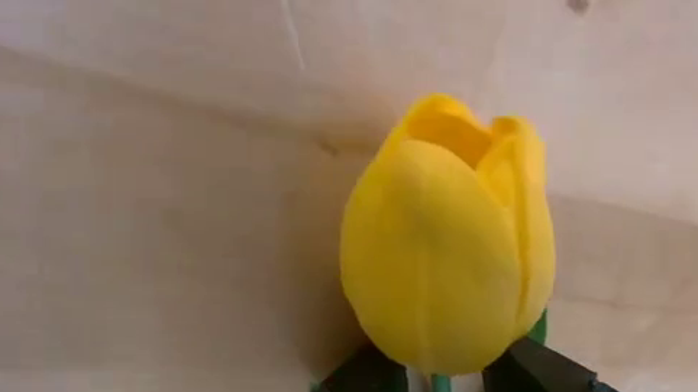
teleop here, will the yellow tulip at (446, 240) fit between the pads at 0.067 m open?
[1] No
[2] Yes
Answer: 2
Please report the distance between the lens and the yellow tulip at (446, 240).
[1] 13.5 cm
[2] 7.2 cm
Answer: 2
